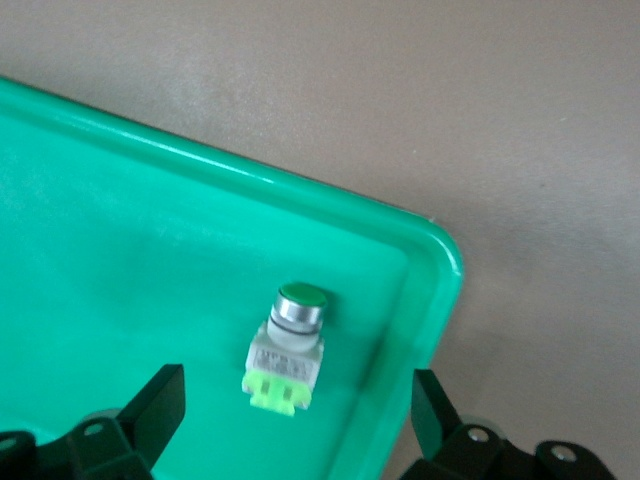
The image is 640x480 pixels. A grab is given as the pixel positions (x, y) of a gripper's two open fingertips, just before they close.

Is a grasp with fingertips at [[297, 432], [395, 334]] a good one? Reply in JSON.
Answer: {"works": false, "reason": "misses"}

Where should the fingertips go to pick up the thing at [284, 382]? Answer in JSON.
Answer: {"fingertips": [[240, 323], [343, 351]]}

